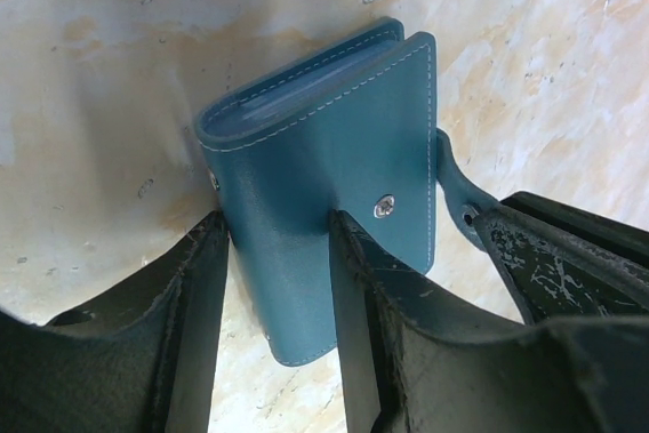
With the gripper as reference, the card holder seen at (x=315, y=138) sits to the right.
